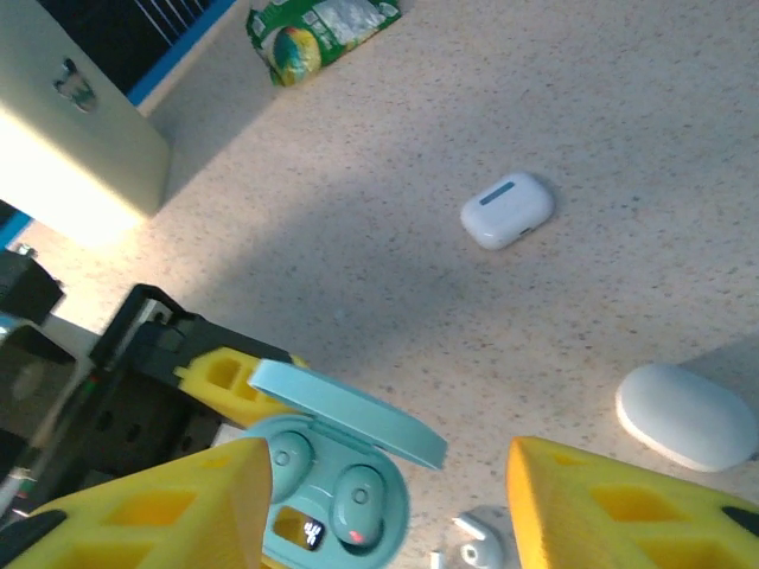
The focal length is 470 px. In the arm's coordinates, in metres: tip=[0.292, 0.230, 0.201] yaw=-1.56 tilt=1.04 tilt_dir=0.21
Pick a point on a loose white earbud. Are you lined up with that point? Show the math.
Loose white earbud: pixel (474, 548)
Spot straight below the gripper: (424, 483)
Offset right in the picture ≈ -0.012 m (measured parallel to the ground, though from here the point appears right of the landing spot)
Offset up in the picture ≈ -0.010 m
Picture right, in the arm's axes = (cos(yaw), sin(yaw)) = (cos(-1.56), sin(-1.56)) = (0.011, -1.000)
Picture up, in the arm's axes = (-sin(yaw), cos(yaw)) = (1.000, 0.011)
Move = offset right × picture right + offset up × picture up = -0.012 × (0.011, -1.000) + (-0.010) × (1.000, 0.011) = (-0.010, 0.012) m
Target = tip + move = (0.292, 0.230) + (-0.010, 0.012) = (0.282, 0.242) m
Length of the move = √((-0.010)² + 0.012²) = 0.016 m
Lined up (within 0.02 m)? 0.016 < 0.02, so yes
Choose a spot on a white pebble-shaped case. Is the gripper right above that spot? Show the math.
White pebble-shaped case: pixel (688, 415)
Spot straight below the gripper: (424, 483)
Offset right in the picture ≈ 0.097 m
Offset up in the picture ≈ 0.043 m
Picture right, in the arm's axes = (cos(yaw), sin(yaw)) = (cos(-1.56), sin(-1.56)) = (0.011, -1.000)
Picture up, in the arm's axes = (-sin(yaw), cos(yaw)) = (1.000, 0.011)
Move = offset right × picture right + offset up × picture up = 0.097 × (0.011, -1.000) + 0.043 × (1.000, 0.011) = (0.044, -0.097) m
Target = tip + move = (0.292, 0.230) + (0.044, -0.097) = (0.336, 0.133) m
Length of the move = √(0.044² + (-0.097)²) = 0.107 m
Lined up (within 0.02 m)? 0.107 ≥ 0.02, so no
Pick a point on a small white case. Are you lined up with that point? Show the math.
Small white case: pixel (508, 211)
Spot straight below the gripper: (424, 483)
Offset right in the picture ≈ 0.034 m
Offset up in the picture ≈ 0.189 m
Picture right, in the arm's axes = (cos(yaw), sin(yaw)) = (cos(-1.56), sin(-1.56)) = (0.011, -1.000)
Picture up, in the arm's axes = (-sin(yaw), cos(yaw)) = (1.000, 0.011)
Move = offset right × picture right + offset up × picture up = 0.034 × (0.011, -1.000) + 0.189 × (1.000, 0.011) = (0.189, -0.032) m
Target = tip + move = (0.292, 0.230) + (0.189, -0.032) = (0.481, 0.198) m
Length of the move = √(0.189² + (-0.032)²) = 0.192 m
Lined up (within 0.02 m)? 0.192 ≥ 0.02, so no
